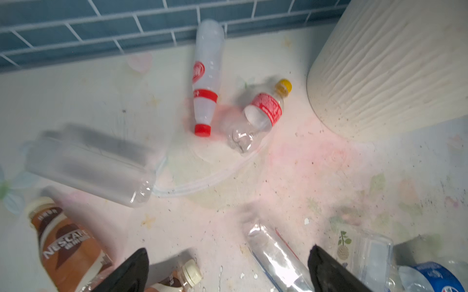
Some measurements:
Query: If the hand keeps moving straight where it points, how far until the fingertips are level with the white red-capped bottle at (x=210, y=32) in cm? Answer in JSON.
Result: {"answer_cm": 32.3}
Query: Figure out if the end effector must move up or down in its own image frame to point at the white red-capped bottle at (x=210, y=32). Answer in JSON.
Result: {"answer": "up"}
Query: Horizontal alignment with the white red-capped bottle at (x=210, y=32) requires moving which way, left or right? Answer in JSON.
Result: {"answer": "left"}
